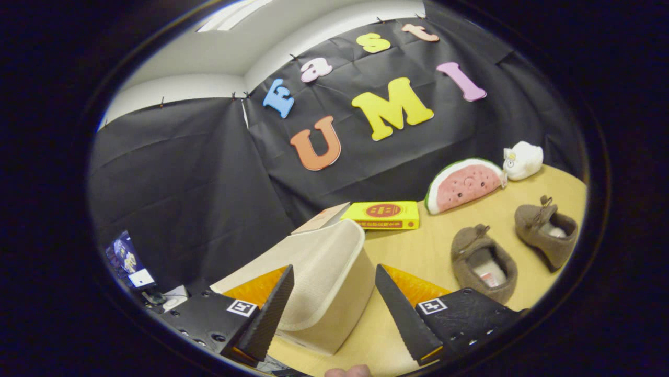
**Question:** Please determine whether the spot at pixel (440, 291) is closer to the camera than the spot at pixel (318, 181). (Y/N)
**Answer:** Y

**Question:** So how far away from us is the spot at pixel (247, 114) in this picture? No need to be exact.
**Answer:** around 1.05 m

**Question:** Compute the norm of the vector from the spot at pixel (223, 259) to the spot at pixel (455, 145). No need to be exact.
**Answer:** around 1.44 m

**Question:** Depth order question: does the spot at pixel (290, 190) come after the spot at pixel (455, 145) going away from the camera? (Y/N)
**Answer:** Y

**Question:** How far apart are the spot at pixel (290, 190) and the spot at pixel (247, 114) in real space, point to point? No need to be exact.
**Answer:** around 0.79 m

